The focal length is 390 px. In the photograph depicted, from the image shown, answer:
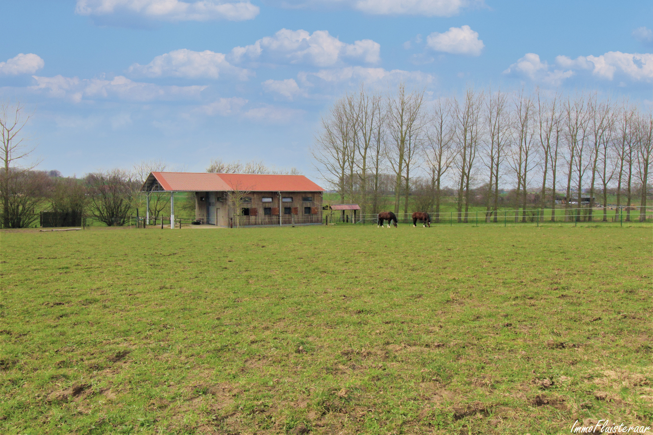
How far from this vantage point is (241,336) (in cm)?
534

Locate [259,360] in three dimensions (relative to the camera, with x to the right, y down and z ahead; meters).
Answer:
(-0.79, 1.70, 4.57)

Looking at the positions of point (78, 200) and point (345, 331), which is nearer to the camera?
point (345, 331)

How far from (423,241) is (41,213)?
1232 inches

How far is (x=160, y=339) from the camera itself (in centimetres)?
527

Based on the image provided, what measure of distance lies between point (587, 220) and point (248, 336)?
4280 cm

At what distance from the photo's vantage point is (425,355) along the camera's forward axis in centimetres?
470

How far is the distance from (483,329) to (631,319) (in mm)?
2505

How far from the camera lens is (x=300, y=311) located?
6.54 m

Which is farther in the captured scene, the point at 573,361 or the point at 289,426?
the point at 573,361

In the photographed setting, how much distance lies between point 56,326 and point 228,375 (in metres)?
3.34

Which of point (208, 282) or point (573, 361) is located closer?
point (573, 361)

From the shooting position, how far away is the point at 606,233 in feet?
66.2

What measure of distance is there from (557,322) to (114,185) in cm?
4025

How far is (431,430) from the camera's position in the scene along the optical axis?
3.19 m

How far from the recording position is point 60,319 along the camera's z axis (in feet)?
19.9

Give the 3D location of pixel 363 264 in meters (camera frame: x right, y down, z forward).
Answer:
(1.06, 1.37, 11.24)

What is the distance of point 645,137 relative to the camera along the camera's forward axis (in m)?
39.2

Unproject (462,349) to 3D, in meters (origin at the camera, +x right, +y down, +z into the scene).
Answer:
(1.71, 1.67, 4.88)

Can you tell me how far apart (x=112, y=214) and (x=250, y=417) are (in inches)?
1540

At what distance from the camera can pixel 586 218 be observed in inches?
1513

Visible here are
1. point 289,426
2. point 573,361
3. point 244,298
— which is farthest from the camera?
point 244,298

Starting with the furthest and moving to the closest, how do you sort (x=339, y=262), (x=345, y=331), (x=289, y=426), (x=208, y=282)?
1. (x=339, y=262)
2. (x=208, y=282)
3. (x=345, y=331)
4. (x=289, y=426)
